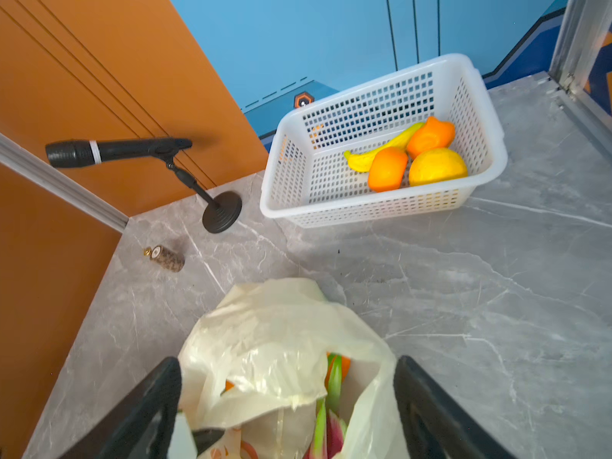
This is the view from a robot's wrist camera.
### In this image, which is closer: the small bottle located at <166, 257> or the microphone located at <107, 150>?
The microphone.

### What's the camera depth reading for the lemon located at <437, 166>? Round it.
38 cm.

### Estimate the distance between the camera and the surface at <54, 249>. Round it.
68 cm.

